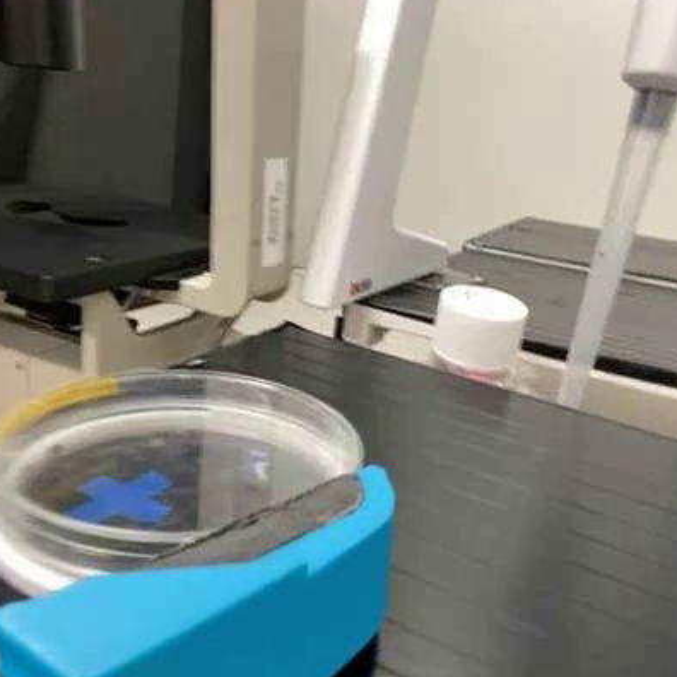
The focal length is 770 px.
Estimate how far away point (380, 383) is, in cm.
24.7
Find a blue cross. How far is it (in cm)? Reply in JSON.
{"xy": [122, 498], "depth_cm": 15.5}
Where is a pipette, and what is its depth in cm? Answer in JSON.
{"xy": [645, 170], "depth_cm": 26.3}
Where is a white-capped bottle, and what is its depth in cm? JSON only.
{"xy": [479, 332], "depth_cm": 27.1}
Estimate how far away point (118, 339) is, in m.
0.279
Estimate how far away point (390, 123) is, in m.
0.302
